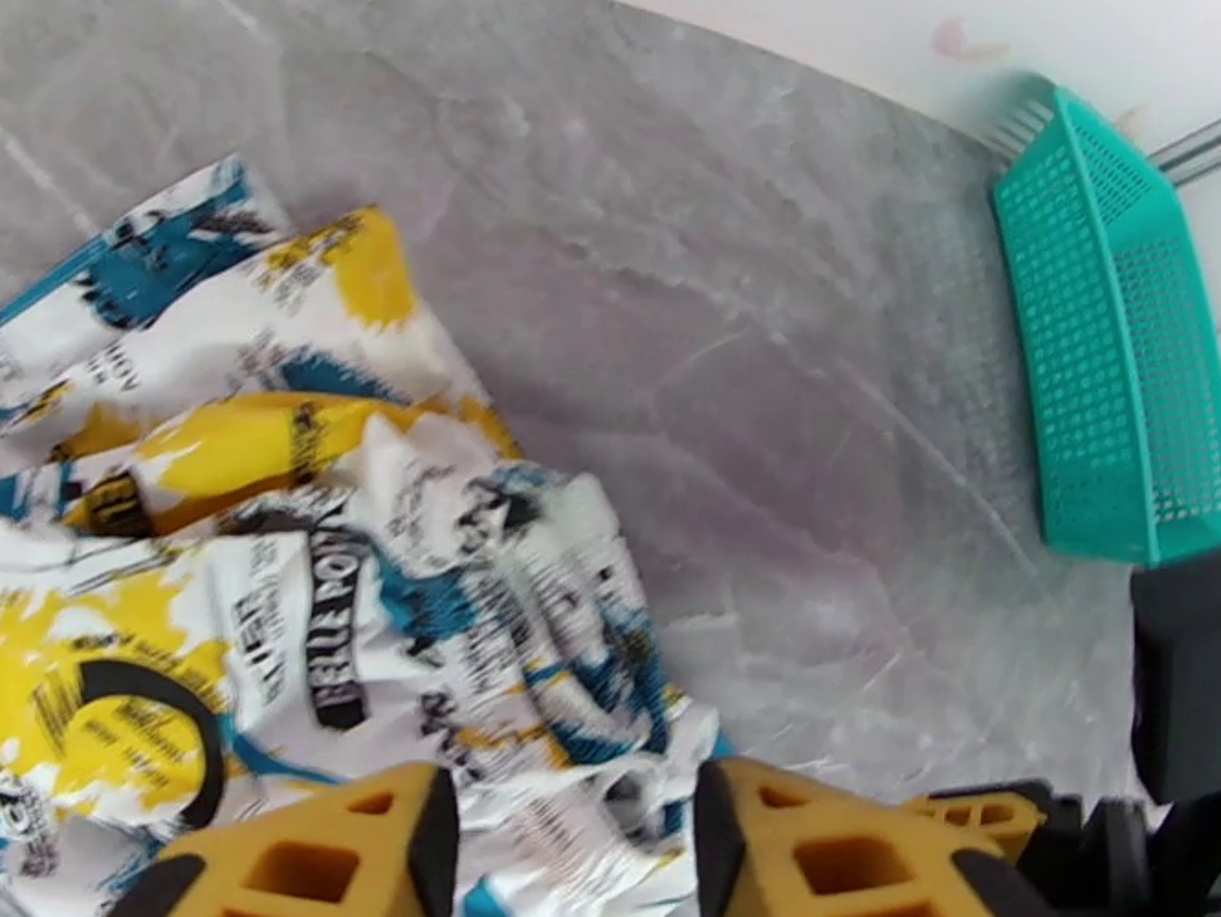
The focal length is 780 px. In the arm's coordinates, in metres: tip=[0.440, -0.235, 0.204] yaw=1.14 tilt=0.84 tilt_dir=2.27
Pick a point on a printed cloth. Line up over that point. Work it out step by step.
Printed cloth: pixel (220, 545)
Where the gripper would land: (367, 677)
Offset right in the picture ≈ -0.049 m
Offset up in the picture ≈ 0.038 m
Picture right, in the arm's axes = (cos(yaw), sin(yaw)) = (cos(1.14), sin(1.14)) = (0.418, 0.909)
Picture up, in the arm's axes = (-sin(yaw), cos(yaw)) = (-0.909, 0.418)
Move = offset right × picture right + offset up × picture up = -0.049 × (0.418, 0.909) + 0.038 × (-0.909, 0.418) = (-0.055, -0.029) m
New position = tip + move = (0.440, -0.235) + (-0.055, -0.029) = (0.385, -0.264) m
Length of the move = √((-0.055)² + (-0.029)²) = 0.062 m
Lined up before the move (within 0.02 m)? 0.062 ≥ 0.02, so no
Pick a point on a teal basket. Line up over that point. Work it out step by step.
Teal basket: pixel (1137, 455)
Where the gripper would land: (367, 677)
Offset right in the picture ≈ 0.409 m
Offset up in the picture ≈ 0.090 m
Picture right, in the arm's axes = (cos(yaw), sin(yaw)) = (cos(1.14), sin(1.14)) = (0.418, 0.909)
Picture up, in the arm's axes = (-sin(yaw), cos(yaw)) = (-0.909, 0.418)
Move = offset right × picture right + offset up × picture up = 0.409 × (0.418, 0.909) + 0.090 × (-0.909, 0.418) = (0.089, 0.409) m
New position = tip + move = (0.440, -0.235) + (0.089, 0.409) = (0.529, 0.174) m
Length of the move = √(0.089² + 0.409²) = 0.419 m
Lined up before the move (within 0.02 m)? 0.419 ≥ 0.02, so no
